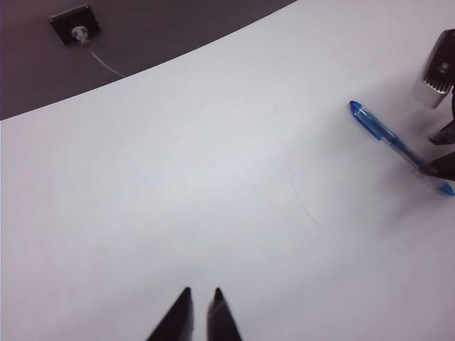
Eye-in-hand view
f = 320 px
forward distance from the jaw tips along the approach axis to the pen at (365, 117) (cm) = 29
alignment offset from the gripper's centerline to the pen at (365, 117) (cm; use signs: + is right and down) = [16, 4]
